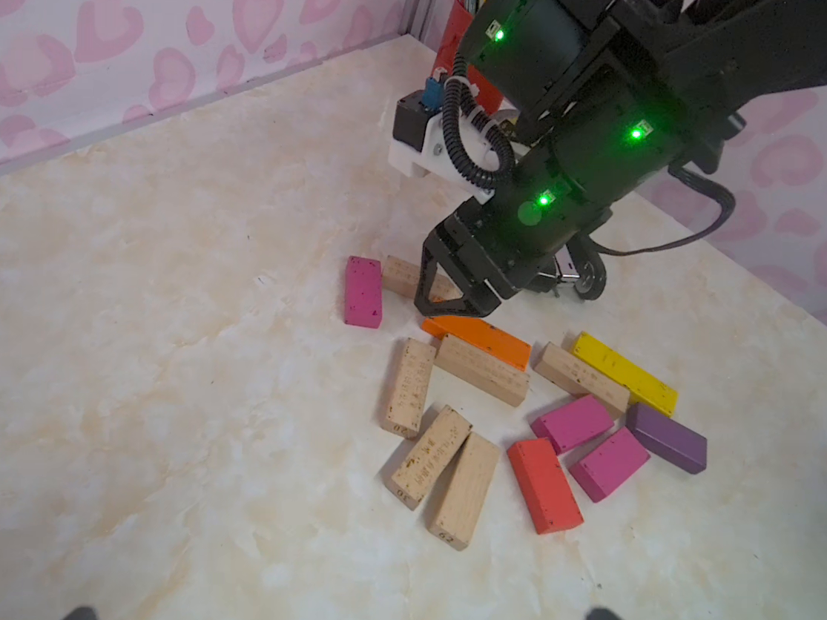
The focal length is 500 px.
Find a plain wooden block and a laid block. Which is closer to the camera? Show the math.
Plain wooden block: pixel (456, 518), depth ≈ 32.4 cm
Laid block: pixel (664, 437), depth ≈ 39.0 cm
Comparison: 32.4 < 39.0
Closer to the camera: plain wooden block
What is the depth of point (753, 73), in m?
0.193
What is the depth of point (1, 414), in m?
0.316
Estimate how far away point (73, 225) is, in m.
0.407
